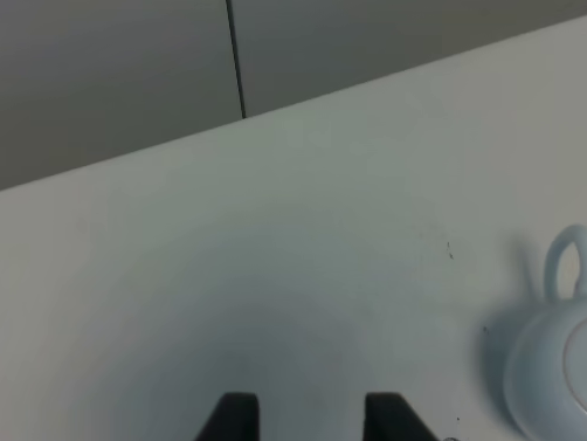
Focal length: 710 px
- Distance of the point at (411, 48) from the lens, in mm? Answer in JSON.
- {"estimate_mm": 626}
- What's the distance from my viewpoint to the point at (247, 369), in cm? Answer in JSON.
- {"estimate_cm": 35.1}
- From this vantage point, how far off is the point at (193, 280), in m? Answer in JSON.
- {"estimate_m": 0.367}
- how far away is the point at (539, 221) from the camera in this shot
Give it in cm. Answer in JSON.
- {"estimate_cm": 38.9}
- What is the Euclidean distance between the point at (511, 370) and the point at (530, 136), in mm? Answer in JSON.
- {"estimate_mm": 151}
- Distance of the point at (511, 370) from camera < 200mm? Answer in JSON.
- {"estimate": false}
